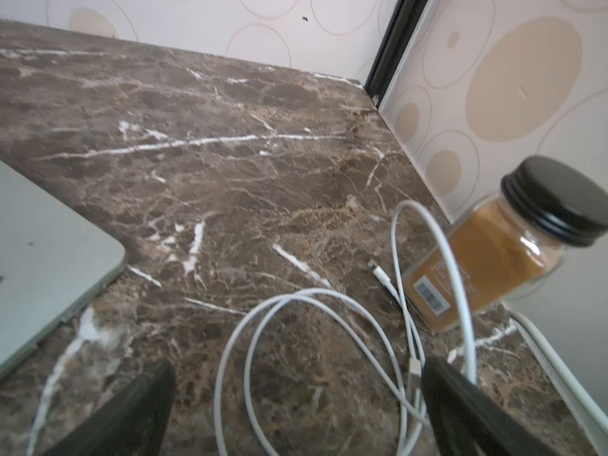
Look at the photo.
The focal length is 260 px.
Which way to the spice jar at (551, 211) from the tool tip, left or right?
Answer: Right.
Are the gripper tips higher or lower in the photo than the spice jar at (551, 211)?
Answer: Lower.
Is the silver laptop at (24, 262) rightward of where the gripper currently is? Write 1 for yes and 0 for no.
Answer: 0
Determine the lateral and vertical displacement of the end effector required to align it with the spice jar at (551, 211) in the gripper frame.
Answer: Right: 10.5 centimetres; up: 4.5 centimetres.
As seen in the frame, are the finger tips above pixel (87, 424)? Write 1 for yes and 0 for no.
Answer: 1.
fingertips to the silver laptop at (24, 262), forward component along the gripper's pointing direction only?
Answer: 4.6 centimetres.
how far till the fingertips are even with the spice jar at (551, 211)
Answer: 3.6 centimetres.
